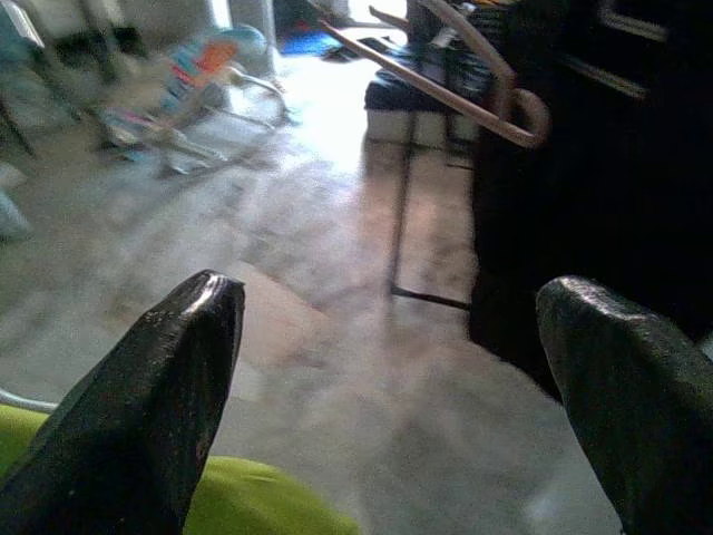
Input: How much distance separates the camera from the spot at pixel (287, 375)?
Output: approximately 35.6 in
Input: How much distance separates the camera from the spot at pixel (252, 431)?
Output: approximately 32.5 in
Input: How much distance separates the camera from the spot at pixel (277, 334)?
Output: approximately 38.5 in
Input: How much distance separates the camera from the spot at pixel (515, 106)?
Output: approximately 15.0 in
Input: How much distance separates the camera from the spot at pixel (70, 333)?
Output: approximately 38.9 in
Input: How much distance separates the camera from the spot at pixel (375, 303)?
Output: approximately 40.7 in
